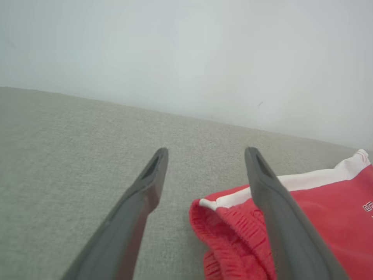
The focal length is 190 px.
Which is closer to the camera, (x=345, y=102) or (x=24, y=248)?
(x=24, y=248)

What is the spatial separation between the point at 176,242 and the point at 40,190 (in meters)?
0.14

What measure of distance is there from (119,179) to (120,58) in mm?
351

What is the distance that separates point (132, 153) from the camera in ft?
0.79

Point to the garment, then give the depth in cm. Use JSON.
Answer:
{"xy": [343, 217], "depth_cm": 20.3}

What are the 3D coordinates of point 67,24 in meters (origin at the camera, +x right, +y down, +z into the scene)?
(-0.250, -0.244, 0.423)

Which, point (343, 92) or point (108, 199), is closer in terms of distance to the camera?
point (108, 199)

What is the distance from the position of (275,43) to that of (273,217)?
0.47m

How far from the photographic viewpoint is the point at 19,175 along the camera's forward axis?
0.19m

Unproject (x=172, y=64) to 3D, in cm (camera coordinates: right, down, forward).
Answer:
(-3.3, -18.0, 46.2)

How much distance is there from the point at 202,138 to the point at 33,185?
0.21 m

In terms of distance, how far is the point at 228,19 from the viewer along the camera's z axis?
406 millimetres

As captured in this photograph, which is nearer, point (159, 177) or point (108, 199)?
point (159, 177)

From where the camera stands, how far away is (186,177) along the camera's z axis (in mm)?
223

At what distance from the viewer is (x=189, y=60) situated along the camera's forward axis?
0.46 meters

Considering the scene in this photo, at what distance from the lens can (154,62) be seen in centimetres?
46.0

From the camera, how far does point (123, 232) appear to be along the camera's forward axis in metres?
0.06

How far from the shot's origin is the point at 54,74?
0.48 m
